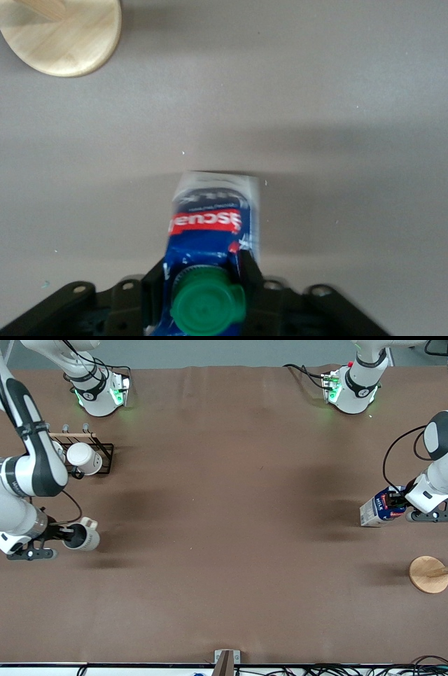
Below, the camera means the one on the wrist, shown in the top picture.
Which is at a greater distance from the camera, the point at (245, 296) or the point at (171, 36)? The point at (171, 36)
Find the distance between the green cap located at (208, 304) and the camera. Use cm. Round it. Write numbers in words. Twelve centimetres
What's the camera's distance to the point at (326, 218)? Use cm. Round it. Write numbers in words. Thirty-two centimetres
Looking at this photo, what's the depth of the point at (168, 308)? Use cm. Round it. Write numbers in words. Thirteen centimetres
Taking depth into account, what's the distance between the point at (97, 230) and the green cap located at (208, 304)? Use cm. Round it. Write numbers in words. Twenty-six centimetres
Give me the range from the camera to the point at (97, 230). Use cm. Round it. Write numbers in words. Thirty-three centimetres
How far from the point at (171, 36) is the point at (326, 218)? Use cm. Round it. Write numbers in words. Twenty-seven centimetres
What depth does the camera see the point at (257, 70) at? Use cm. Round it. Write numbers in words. Twenty-nine centimetres
